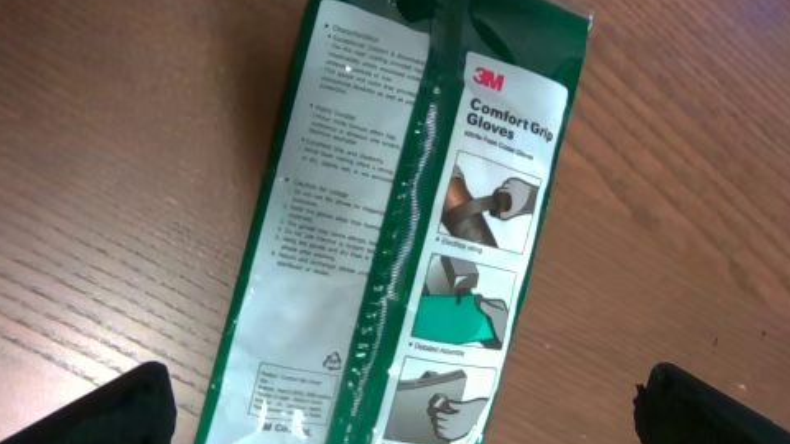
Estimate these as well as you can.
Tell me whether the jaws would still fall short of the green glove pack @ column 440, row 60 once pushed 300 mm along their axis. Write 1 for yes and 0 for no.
0
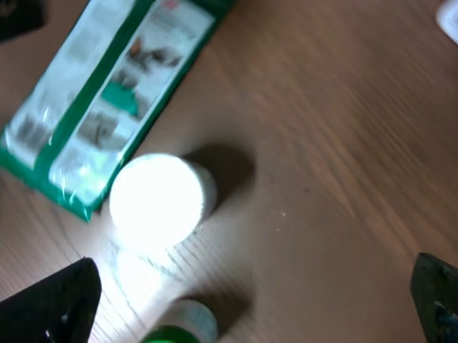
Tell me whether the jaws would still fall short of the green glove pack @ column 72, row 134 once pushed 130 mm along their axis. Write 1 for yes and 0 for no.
1
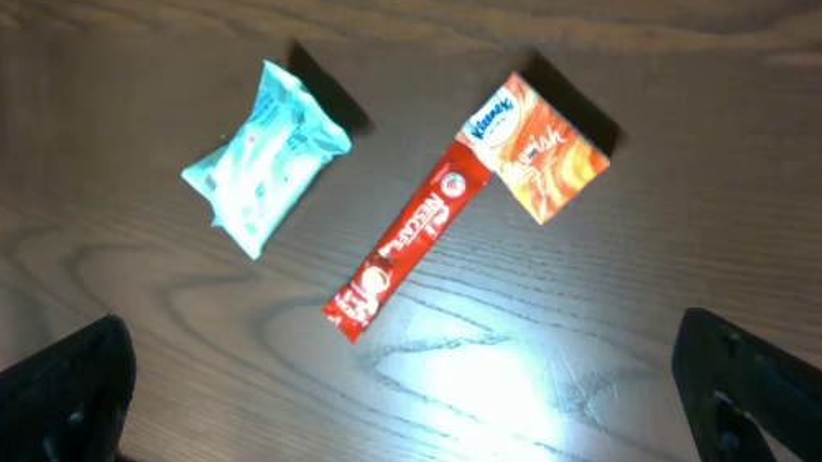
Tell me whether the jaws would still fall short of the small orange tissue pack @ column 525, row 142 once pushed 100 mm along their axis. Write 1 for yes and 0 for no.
1
